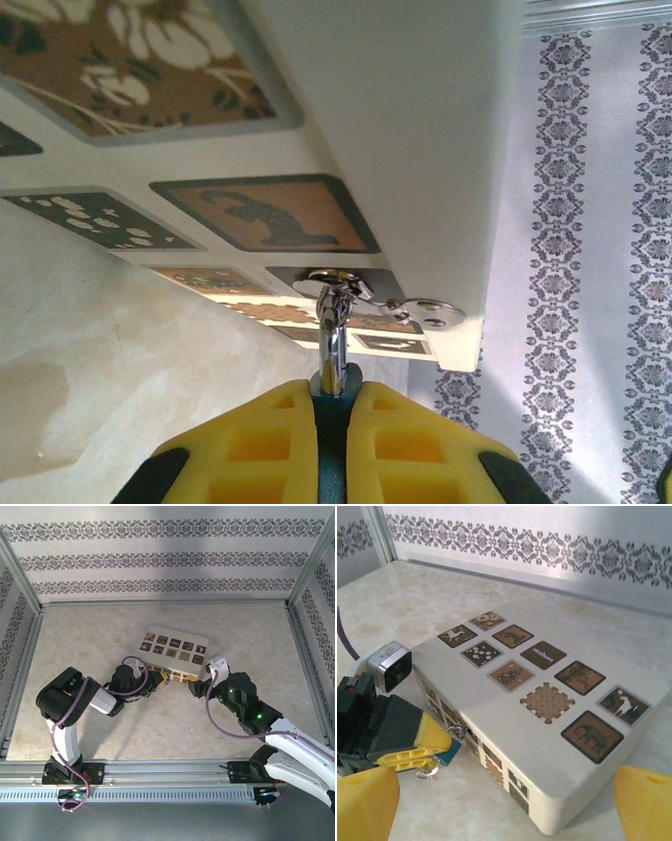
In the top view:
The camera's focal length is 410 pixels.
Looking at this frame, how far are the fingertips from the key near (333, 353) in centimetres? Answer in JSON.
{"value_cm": 1.6}

